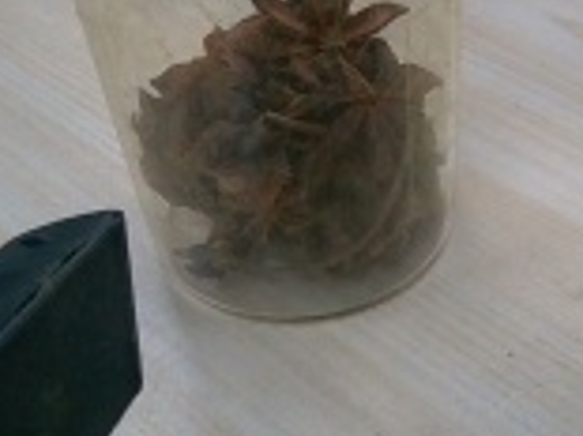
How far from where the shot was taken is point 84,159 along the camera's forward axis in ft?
0.669

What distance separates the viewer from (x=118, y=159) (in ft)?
0.664

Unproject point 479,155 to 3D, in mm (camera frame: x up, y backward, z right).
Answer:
(15, -189, 45)

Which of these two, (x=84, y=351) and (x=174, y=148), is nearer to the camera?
(x=84, y=351)

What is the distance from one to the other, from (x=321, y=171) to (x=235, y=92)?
2.0cm

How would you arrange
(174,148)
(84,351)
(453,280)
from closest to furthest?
(84,351) < (174,148) < (453,280)

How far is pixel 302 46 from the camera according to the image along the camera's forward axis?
12.3 centimetres

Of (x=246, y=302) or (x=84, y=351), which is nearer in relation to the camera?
(x=84, y=351)

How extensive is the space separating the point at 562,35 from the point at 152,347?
0.142 meters

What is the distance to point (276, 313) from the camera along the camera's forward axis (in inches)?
6.23

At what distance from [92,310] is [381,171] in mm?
67

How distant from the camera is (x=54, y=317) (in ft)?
0.259

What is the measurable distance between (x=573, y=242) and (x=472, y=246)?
0.85 inches

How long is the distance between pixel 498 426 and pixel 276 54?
0.074 metres

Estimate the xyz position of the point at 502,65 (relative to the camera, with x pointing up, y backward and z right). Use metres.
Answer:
(0.041, -0.215, 0.057)

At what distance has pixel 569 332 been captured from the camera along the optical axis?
5.94 inches

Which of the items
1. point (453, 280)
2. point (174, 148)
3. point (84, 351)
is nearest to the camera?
point (84, 351)

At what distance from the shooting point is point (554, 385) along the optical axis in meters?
0.143

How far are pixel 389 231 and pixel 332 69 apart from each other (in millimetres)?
37

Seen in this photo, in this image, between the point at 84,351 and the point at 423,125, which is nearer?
the point at 84,351

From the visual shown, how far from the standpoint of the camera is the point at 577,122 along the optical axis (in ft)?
0.638

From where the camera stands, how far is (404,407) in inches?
5.68

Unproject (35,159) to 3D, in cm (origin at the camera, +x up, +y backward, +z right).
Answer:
(1.4, -20.6, -6.0)
